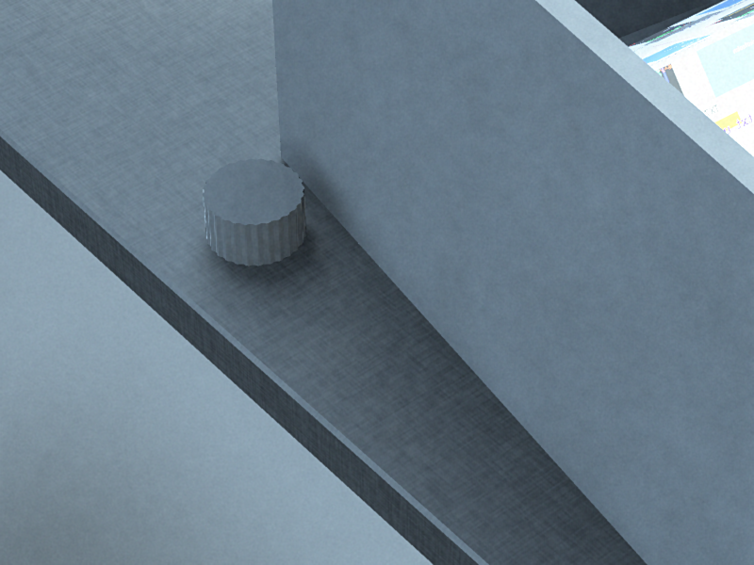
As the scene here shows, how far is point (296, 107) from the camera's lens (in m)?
1.032

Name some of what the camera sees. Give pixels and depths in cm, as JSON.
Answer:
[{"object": "cap", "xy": [254, 212], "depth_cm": 100.5}]

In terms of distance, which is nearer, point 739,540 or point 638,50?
point 739,540

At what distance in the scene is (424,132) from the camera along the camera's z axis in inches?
36.08

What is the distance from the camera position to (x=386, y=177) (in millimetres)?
968

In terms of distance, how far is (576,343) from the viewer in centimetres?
86.5

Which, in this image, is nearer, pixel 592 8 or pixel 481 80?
pixel 481 80

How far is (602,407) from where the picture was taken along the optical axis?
86.5cm

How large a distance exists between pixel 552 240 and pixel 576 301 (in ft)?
0.084

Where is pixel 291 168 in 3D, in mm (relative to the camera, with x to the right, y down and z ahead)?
(-41, -56, 1066)

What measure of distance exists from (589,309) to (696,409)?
68 millimetres

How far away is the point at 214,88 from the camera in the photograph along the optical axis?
111.3cm

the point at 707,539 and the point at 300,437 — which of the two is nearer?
the point at 707,539

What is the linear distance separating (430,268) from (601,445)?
129 millimetres

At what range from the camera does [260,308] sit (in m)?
0.995

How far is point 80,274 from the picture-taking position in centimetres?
200.6

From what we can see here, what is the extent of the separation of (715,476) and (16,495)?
43.09 inches

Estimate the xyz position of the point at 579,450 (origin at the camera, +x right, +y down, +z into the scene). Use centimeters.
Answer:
(8.3, 6.9, 89.9)
